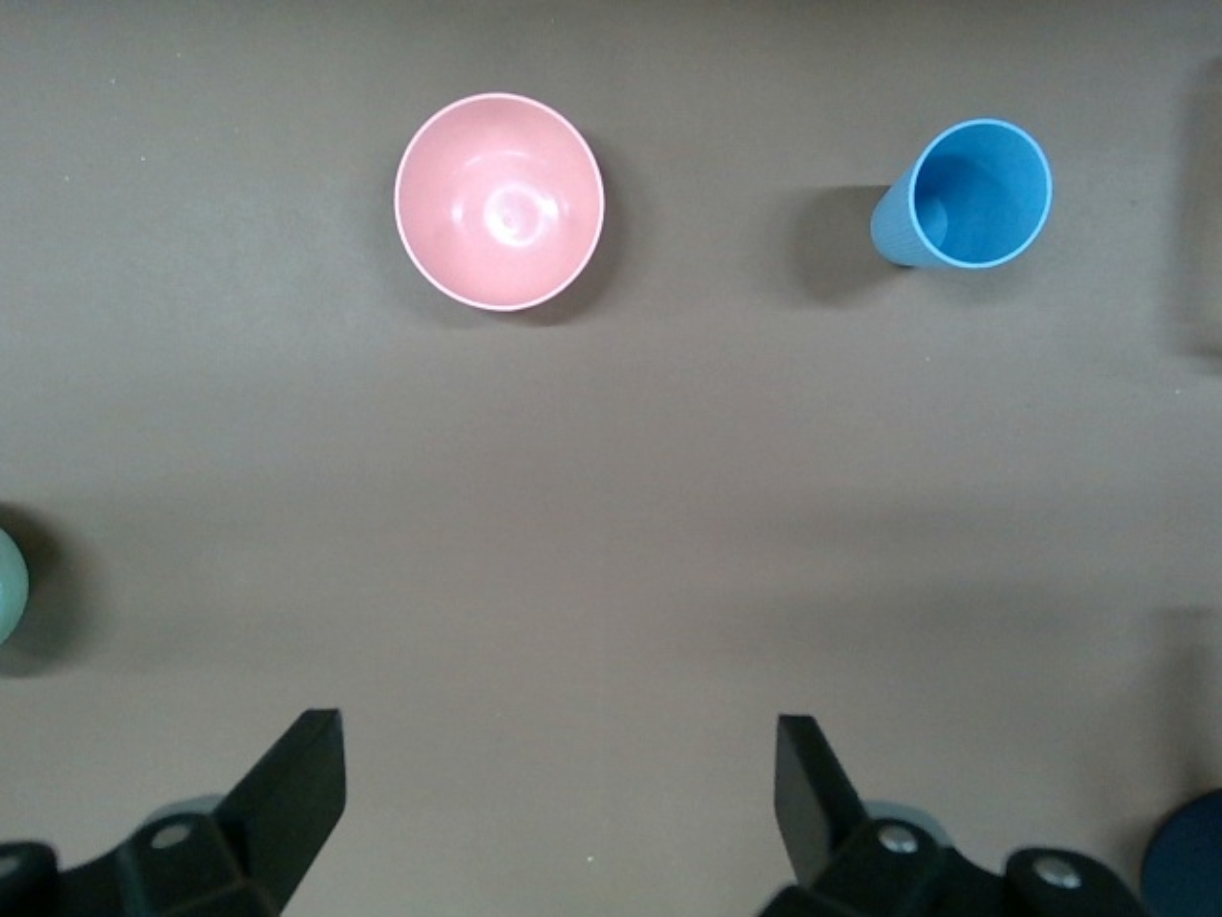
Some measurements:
[request] Which image half, right or left, should the arm drop a lid in so it is on the other side from the blue cup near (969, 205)? Answer in JSON.
[reply] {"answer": "left"}
[request] Of the two upright gridlines in a rule-of-thirds overlay, which one, right or left, is more distant from the blue cup? Answer in JSON.
[reply] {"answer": "left"}
